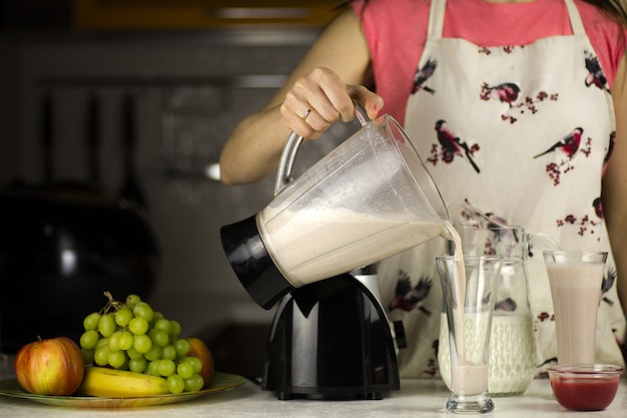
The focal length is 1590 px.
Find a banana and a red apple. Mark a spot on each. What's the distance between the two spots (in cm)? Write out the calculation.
Banana: pixel (120, 383), depth ≈ 195.7 cm
Red apple: pixel (50, 367), depth ≈ 193.6 cm
Difference in the image plane ≈ 8.5 cm
Depth difference = 195.7 - 193.6 = 2.1 cm
Total distance = √(difference in the image plane² + depth difference²) = √(8.5² + 2.1²) = 8.8 cm
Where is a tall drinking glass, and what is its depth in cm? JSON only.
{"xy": [470, 328], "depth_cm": 188.7}
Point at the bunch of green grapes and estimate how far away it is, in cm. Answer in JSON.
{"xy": [140, 343], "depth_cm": 195.5}
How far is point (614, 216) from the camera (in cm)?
241.1
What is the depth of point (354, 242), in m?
1.896
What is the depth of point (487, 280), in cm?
188.7
